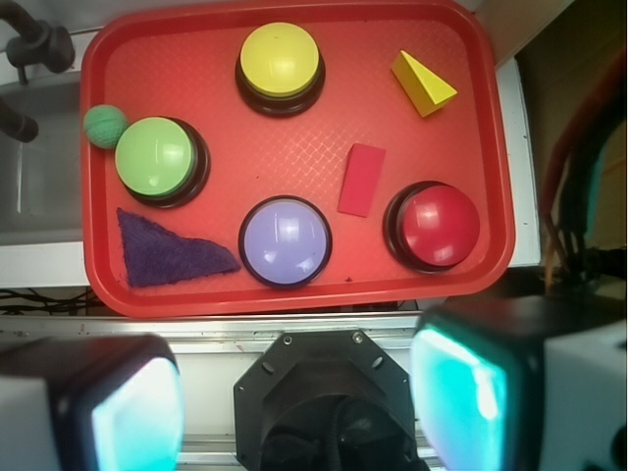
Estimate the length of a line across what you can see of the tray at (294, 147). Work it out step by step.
True size ≈ 43.0 cm
Opposite edges: (82, 167), (503, 139)
Size in pixels = √((503 - 82)² + (167 - 139)²) = 422 px
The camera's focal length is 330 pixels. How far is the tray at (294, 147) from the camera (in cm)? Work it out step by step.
Distance = focal length · true size / size in pixels = 330 · 43.0 / 422 = 33.6 cm
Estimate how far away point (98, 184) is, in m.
0.325
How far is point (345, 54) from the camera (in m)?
0.329
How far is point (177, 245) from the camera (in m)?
0.319
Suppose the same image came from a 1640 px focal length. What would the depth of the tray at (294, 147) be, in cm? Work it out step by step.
Distance = focal length · true size / size in pixels = 1640 · 43.0 / 422 = 167.1 cm
